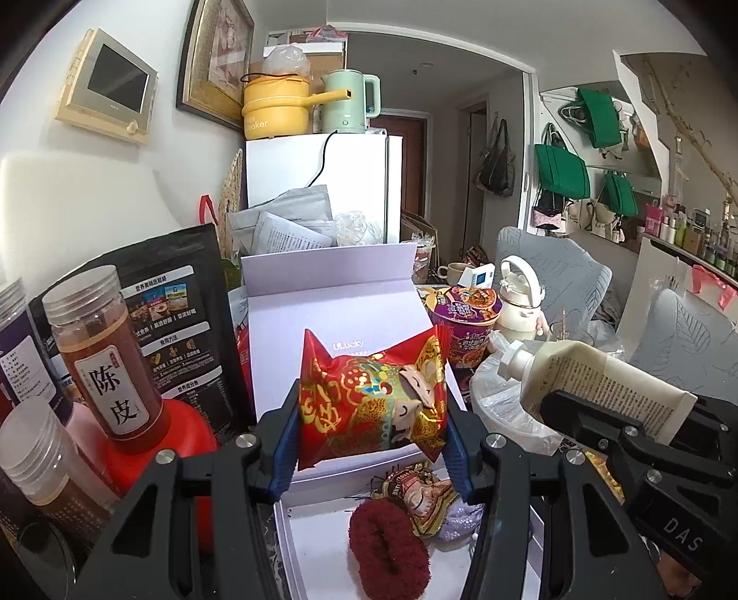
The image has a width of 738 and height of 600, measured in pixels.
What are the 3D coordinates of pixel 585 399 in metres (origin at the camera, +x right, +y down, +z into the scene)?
(0.097, 0.039, 0.094)

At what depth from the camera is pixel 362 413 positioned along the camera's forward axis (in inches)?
3.27

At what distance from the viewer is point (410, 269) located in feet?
1.255

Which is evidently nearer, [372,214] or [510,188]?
[372,214]

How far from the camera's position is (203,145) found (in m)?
0.570

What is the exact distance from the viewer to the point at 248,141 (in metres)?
0.717

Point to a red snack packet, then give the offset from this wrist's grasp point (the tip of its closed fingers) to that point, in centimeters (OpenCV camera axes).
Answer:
(369, 402), offset (0.1, -0.7, -4.6)

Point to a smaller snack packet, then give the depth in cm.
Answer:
(420, 499), 20.7 cm

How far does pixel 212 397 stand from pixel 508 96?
2.393 metres

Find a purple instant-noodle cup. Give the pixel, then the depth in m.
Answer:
[464,319], 0.424 m

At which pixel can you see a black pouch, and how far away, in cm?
(175, 314), 21.6 cm

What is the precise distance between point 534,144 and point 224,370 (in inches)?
80.67

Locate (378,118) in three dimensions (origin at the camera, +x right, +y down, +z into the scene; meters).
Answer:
(0.144, -2.535, 3.078)

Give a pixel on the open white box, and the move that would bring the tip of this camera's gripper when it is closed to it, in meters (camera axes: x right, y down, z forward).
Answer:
(332, 300), offset (-0.043, -0.049, 0.219)

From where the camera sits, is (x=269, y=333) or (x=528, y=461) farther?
(x=269, y=333)

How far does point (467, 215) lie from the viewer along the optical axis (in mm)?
2809

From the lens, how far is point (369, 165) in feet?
2.697

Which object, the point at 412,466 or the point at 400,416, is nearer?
the point at 400,416

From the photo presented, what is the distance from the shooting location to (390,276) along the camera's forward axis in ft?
1.248

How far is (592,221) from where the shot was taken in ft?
5.496

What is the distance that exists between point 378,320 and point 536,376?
0.244 meters

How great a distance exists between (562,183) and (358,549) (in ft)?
6.400

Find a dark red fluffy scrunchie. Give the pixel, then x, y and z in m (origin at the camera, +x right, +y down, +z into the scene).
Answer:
(388,549), at (0.017, 0.195, 0.172)
